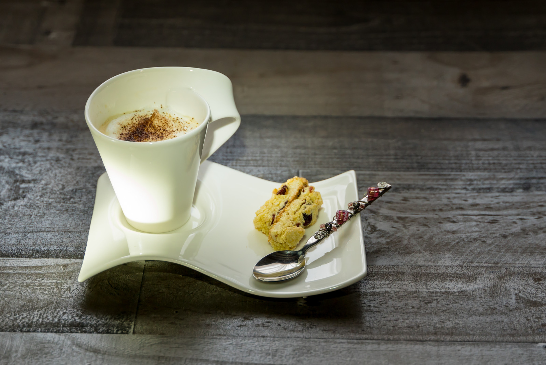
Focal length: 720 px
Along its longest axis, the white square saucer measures 20 cm.
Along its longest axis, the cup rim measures 9 cm.
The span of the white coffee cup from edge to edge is 12 cm.
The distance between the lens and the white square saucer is 55 cm.
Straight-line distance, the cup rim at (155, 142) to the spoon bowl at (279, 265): 13 cm.
